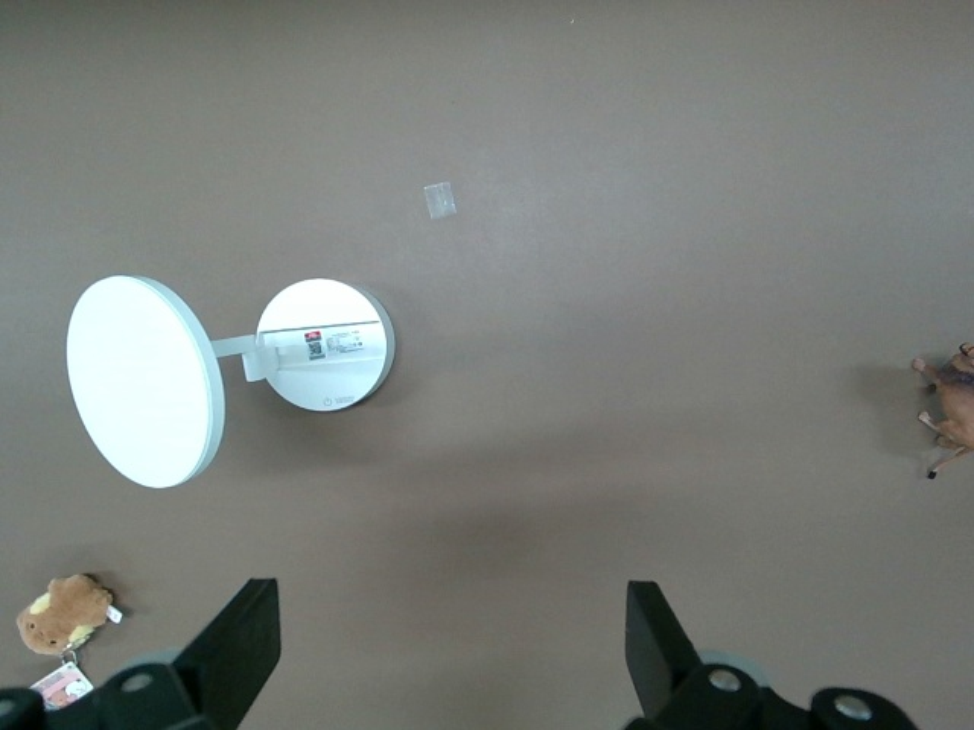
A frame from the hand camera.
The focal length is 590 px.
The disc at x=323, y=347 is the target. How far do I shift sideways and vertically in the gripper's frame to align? left 14.1 centimetres / up 5.2 centimetres
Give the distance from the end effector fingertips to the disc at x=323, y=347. 39.9 centimetres
